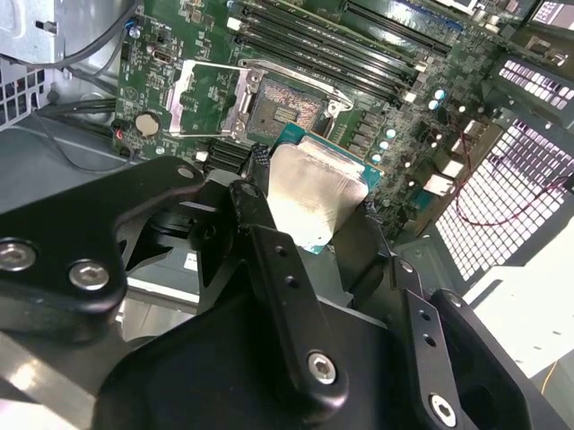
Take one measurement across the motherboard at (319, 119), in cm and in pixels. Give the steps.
Real size ≈ 32.1 cm
Edge pixels: (116, 119), (481, 119)
Size in the image = 481 - 116 = 365 px
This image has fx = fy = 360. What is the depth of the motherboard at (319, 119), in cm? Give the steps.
Depth = focal length * real size / size in the image = 360 * 32.1 / 365 = 31.7 cm
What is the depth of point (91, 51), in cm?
23.6
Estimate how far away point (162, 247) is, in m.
0.105
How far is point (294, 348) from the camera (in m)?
0.063
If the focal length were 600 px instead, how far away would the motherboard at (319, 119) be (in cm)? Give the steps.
Depth = focal length * real size / size in the image = 600 * 32.1 / 365 = 52.8 cm
